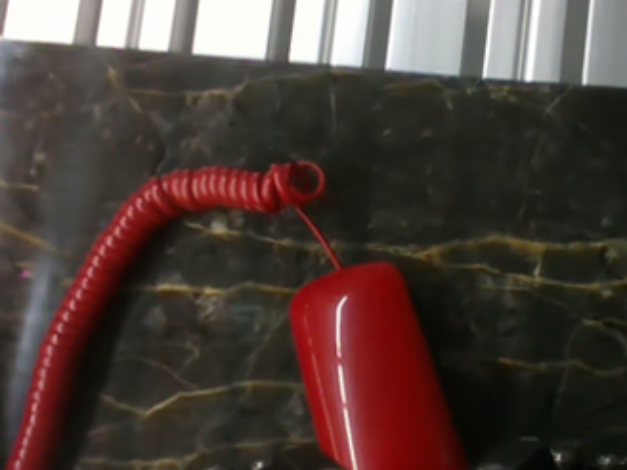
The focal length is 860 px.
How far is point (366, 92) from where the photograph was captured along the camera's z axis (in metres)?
0.345

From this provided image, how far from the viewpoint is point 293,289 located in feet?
1.120

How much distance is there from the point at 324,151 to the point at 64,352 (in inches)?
4.86

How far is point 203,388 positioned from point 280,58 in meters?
0.134

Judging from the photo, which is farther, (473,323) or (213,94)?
(213,94)

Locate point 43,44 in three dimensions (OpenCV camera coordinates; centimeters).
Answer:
(-10.9, -7.8, 37.0)

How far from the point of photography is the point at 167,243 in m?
0.352

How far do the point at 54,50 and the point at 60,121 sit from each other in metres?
0.030

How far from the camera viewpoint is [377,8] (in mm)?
349

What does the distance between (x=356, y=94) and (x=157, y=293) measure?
11.1 centimetres

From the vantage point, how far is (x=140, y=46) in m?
0.364

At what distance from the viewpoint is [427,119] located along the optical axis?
339 mm

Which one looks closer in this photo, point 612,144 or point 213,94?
point 612,144

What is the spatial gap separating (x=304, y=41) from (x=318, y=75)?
16 mm

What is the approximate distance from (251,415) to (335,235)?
0.076 meters

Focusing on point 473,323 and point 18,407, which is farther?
point 18,407

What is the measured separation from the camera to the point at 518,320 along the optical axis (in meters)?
0.324

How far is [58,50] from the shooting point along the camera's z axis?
36.8 cm

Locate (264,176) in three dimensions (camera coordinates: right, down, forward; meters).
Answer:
(-0.018, -0.021, 0.320)

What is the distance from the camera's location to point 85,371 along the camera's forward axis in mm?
352

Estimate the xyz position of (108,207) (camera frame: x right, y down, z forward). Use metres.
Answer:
(-0.081, -0.011, 0.357)
